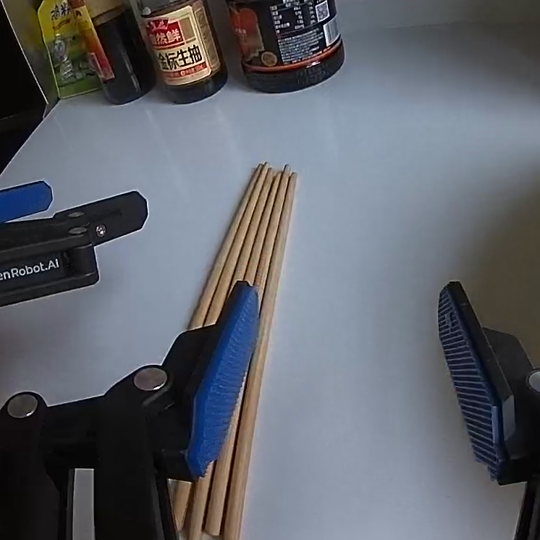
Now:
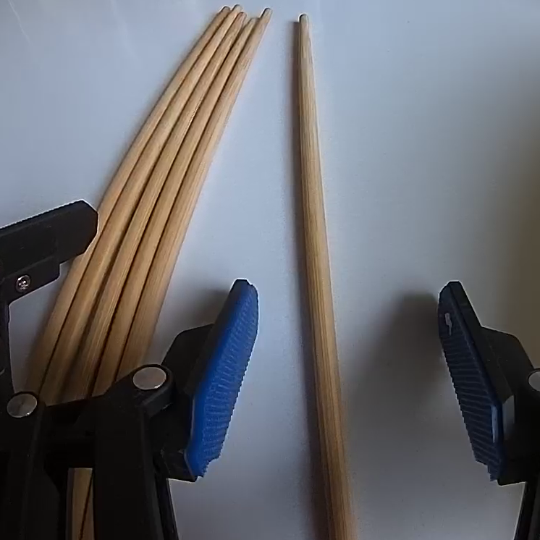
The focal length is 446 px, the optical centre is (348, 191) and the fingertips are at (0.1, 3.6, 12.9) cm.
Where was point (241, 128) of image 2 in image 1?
[287, 269]
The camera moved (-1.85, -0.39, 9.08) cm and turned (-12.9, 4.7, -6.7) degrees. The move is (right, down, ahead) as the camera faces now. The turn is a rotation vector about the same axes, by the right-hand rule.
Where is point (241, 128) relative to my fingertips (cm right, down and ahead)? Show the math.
Match in image 1: (287, 269)
Lens distortion: too large to triangulate
Estimated depth ≈ 16.8 cm
Right of the camera = (x − centre x) × depth ÷ focal length = (241 − 348) × 16.8 ÷ 446 = -4.0 cm
Down from the camera = (y − centre y) × depth ÷ focal length = (128 − 191) × 16.8 ÷ 446 = -2.4 cm
From the fingertips = (right, down, depth) − fingertips = (-4.0, -2.4, 16.8) − (0.1, 3.6, 12.9) = (-4.1, -6.0, 3.9) cm
Between the fingers? no
